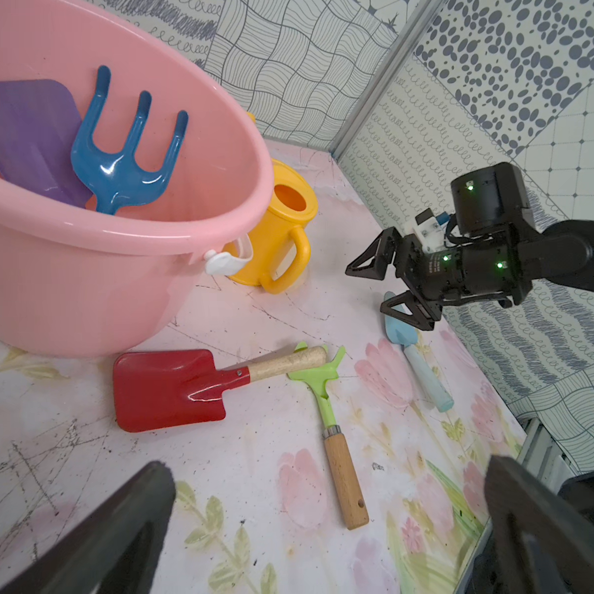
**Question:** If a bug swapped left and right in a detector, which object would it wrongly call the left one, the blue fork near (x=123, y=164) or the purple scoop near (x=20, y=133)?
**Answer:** the blue fork

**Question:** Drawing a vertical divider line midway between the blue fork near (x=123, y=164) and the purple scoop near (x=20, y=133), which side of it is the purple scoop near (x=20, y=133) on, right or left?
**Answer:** left

